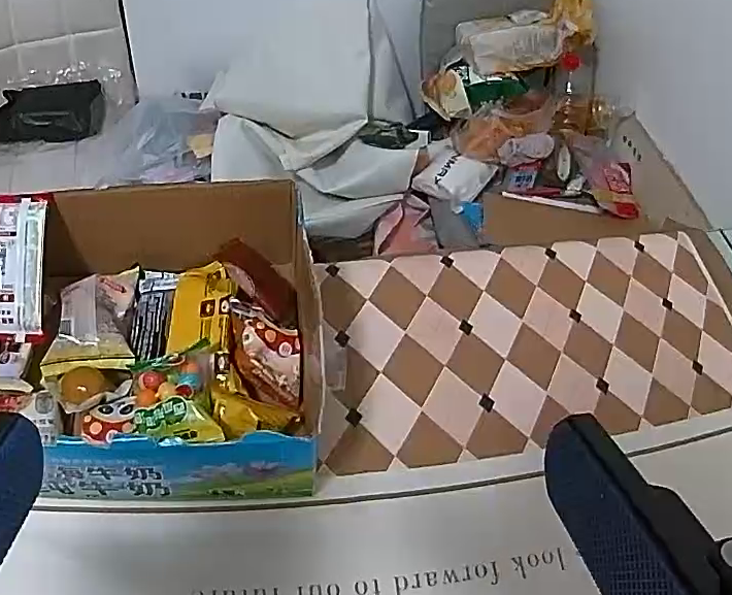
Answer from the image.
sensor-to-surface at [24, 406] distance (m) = 0.490
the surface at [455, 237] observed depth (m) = 1.136
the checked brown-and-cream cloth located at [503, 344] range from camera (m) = 0.614
